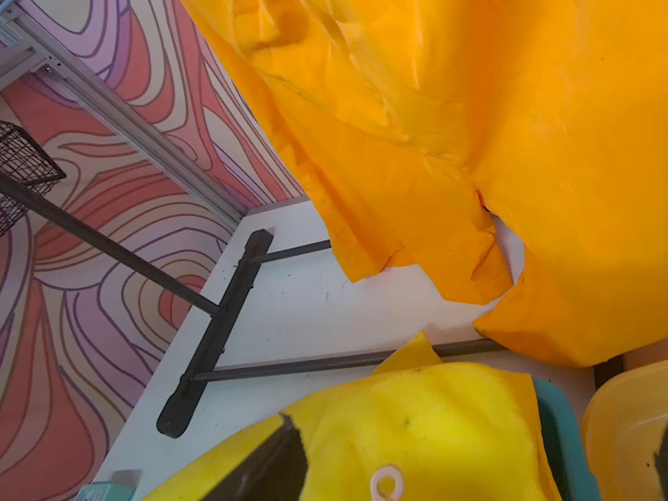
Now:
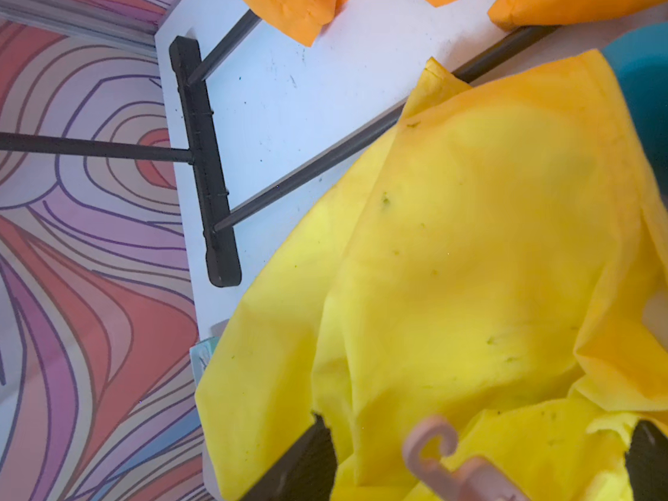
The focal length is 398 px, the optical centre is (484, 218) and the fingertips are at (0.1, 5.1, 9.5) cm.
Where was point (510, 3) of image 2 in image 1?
[487, 322]
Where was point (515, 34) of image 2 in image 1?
[483, 340]
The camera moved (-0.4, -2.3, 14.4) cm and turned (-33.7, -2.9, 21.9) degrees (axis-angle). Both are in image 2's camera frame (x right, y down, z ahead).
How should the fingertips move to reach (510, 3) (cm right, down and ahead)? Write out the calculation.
Same point in image 1: (487, 322)
Lens distortion: small, but non-square pixels can throw off triangulation
Depth ≈ 25.4 cm
Right of the camera ≈ 1.7 cm
Down from the camera ≈ -12.8 cm
Offset = (right, down, depth) - fingertips = (1.7, -12.8, 25.4) - (0.1, 5.1, 9.5) = (1.6, -17.9, 15.9) cm
Between the fingers? no
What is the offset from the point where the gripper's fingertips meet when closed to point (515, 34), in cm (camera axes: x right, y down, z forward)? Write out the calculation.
Same point in image 1: (483, 340)
Lens distortion: small, but non-square pixels can throw off triangulation
Depth ≈ 27.2 cm
Right of the camera ≈ 2.1 cm
Down from the camera ≈ -11.7 cm
Offset = (right, down, depth) - fingertips = (2.1, -11.7, 27.2) - (0.1, 5.1, 9.5) = (2.0, -16.8, 17.7) cm
Between the fingers? no
